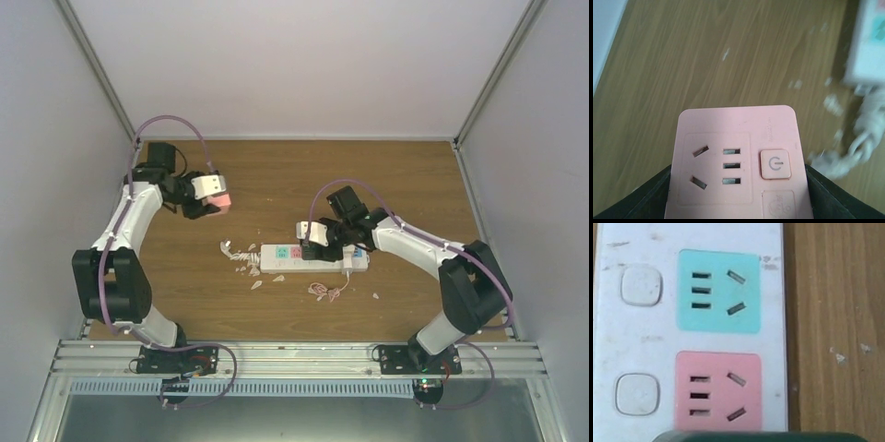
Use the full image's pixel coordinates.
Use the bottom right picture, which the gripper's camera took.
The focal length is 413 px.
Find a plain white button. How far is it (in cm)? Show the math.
Pixel: (639, 286)
Edge pixels: (641, 264), (641, 306)
Span in pixels = 306 − 264 = 42 px
Physical span ≈ 1.7 cm
Distance from the camera = focal length × physical span ÷ span in pixels = 413 × 1.7 ÷ 42 = 16.7 cm
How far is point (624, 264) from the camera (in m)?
0.160
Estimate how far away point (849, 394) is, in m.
0.200
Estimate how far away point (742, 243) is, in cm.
16.9
